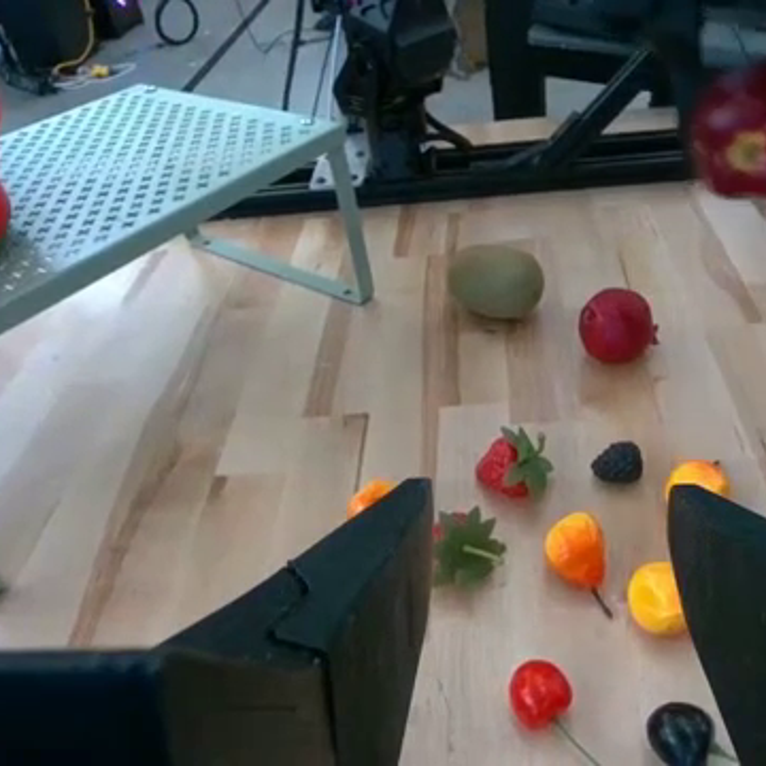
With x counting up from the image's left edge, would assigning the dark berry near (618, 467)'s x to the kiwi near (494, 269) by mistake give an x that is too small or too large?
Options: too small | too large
too large
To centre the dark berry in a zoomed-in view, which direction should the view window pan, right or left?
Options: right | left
right
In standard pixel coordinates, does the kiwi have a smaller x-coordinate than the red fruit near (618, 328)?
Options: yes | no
yes
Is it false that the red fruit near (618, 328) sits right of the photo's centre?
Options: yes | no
no
